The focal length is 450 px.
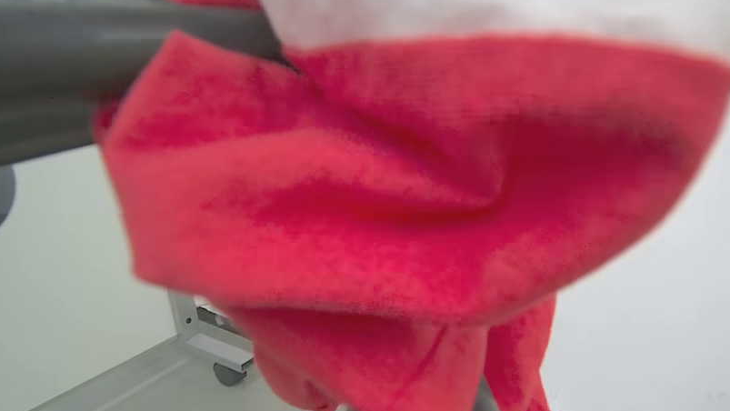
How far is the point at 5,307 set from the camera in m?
0.718

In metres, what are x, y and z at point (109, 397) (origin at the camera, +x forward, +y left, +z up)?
(0.854, 0.489, -0.366)

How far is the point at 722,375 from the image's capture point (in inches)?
19.82

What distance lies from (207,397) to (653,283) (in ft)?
2.708

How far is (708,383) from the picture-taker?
51.5 cm

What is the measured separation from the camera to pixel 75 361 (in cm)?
79.2

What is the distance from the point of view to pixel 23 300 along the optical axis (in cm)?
73.5

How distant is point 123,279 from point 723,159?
3.132 feet

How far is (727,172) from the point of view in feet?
1.545

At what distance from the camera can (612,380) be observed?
595 mm

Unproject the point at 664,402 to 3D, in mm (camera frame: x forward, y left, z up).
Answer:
(555, -437, -283)

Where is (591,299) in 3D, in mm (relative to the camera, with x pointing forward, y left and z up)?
(591, -325, -132)

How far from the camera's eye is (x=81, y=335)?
2.627 feet

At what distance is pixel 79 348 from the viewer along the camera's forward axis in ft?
2.621

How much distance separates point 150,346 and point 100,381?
0.335ft
